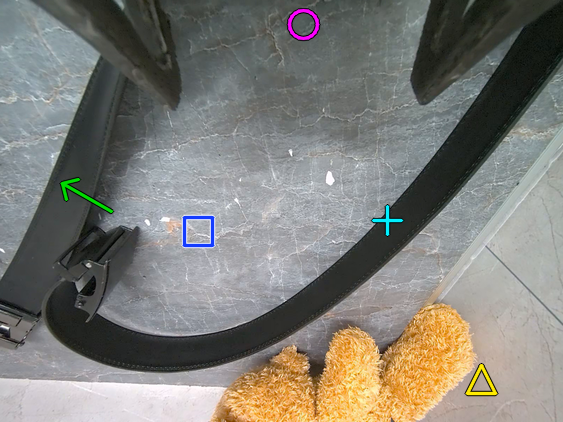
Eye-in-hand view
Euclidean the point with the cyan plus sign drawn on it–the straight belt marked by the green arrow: 9.2 inches
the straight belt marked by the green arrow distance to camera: 6.6 inches
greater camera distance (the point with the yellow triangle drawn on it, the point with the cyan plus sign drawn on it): the point with the yellow triangle drawn on it
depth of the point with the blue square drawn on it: 7.8 inches
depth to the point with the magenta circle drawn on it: 5.0 inches
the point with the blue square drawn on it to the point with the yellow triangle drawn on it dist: 12.8 inches
